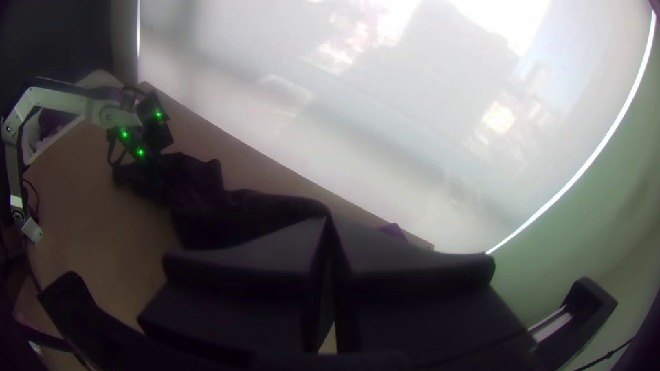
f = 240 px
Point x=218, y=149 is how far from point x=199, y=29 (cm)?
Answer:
44.9 centimeters
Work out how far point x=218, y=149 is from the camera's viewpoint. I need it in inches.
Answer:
24.1 inches
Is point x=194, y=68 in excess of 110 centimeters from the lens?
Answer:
nope
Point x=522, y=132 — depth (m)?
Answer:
0.454 meters
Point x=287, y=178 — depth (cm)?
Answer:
62.2 centimeters
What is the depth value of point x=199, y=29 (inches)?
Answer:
25.3 inches
